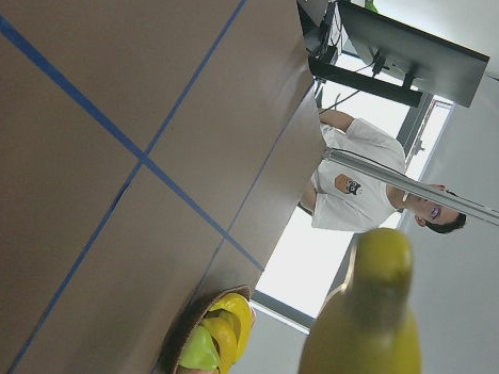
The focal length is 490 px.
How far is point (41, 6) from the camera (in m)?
0.414
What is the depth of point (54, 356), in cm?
61.7
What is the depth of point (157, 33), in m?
0.564
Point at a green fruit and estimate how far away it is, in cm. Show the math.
Pixel: (199, 353)
Edge pixels: (186, 343), (219, 355)
Apparent size = √((219 - 186)² + (355 - 343)²) = 35 px
Physical size ≈ 6.9 cm
Depth = focal length · physical size / apparent size = 490 · 6.9 / 35 = 96.6 cm
